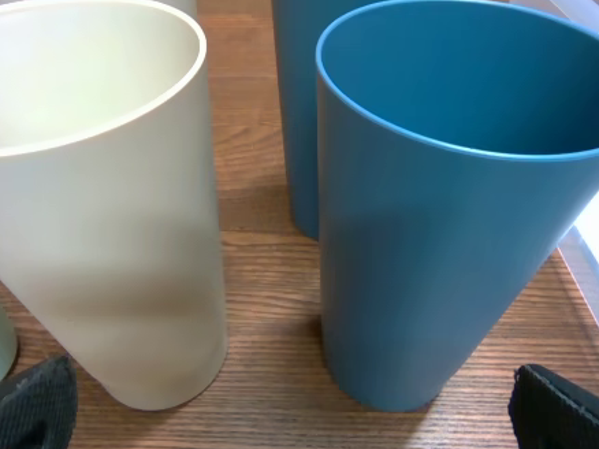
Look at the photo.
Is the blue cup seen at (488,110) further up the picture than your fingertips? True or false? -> true
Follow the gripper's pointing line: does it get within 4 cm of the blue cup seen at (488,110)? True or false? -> false
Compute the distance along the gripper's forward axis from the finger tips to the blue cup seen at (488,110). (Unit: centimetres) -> roughly 10 cm
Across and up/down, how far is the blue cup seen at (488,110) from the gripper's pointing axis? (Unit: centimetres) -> right: 7 cm / up: 4 cm
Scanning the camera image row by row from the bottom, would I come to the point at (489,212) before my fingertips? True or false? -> false
